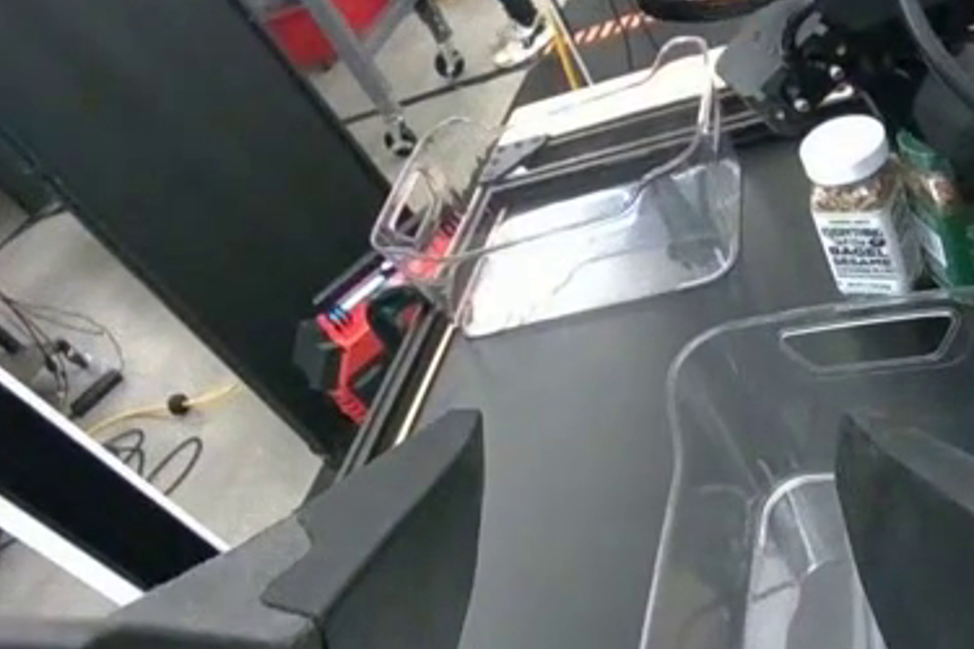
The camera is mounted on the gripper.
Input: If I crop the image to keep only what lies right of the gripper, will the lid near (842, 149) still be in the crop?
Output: yes
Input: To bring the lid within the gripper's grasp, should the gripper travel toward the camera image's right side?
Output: yes
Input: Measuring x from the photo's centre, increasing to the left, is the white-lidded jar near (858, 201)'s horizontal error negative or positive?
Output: negative
